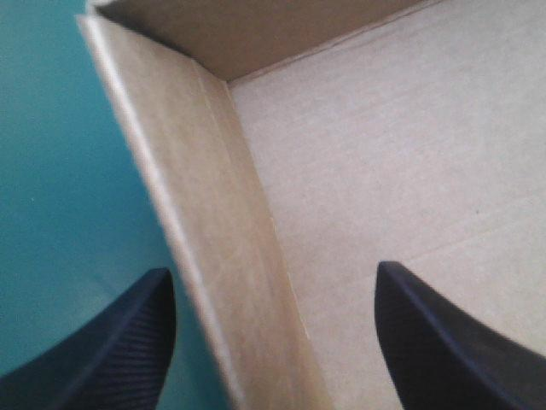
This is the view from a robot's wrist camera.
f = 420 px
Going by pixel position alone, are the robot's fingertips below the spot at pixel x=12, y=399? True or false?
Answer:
false
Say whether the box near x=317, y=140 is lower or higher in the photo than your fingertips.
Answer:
higher
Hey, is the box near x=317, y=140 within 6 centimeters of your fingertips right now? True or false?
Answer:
false
